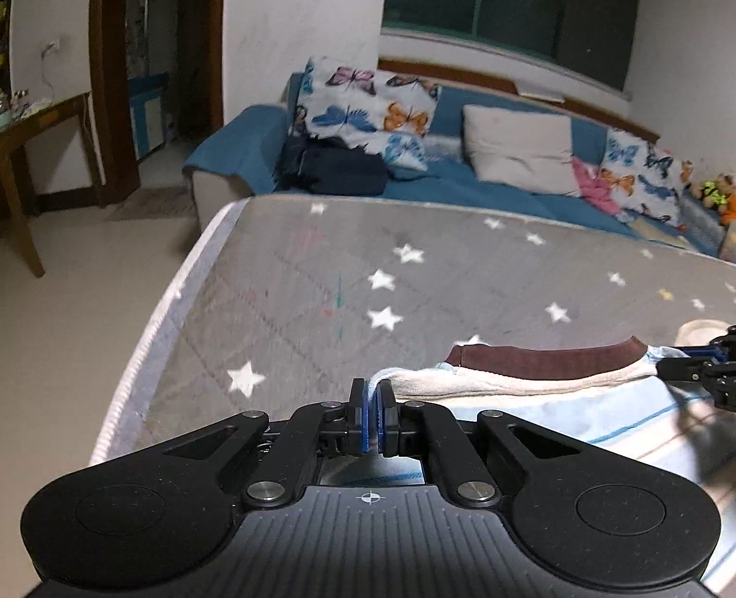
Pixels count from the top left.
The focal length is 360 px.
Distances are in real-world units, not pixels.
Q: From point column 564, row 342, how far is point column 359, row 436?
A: ~0.23 meters
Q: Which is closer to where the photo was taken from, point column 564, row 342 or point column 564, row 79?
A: point column 564, row 342
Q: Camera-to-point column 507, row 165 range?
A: ~1.46 meters
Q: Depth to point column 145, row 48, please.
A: ~2.32 meters
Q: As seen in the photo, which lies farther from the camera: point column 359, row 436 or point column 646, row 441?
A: point column 646, row 441
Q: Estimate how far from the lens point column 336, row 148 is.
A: ~1.27 meters
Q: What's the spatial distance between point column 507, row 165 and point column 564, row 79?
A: ~1.28 meters
